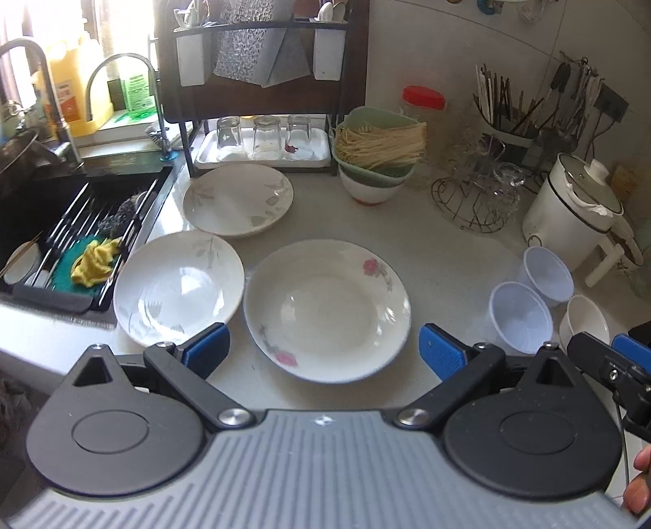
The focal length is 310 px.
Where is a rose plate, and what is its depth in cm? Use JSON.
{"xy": [327, 309], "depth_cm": 39.8}
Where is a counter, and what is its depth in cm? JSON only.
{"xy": [447, 261], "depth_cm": 48.1}
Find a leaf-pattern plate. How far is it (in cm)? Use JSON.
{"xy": [178, 289], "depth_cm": 39.6}
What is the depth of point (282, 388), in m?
0.328
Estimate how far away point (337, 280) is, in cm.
42.8
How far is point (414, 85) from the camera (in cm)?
58.1
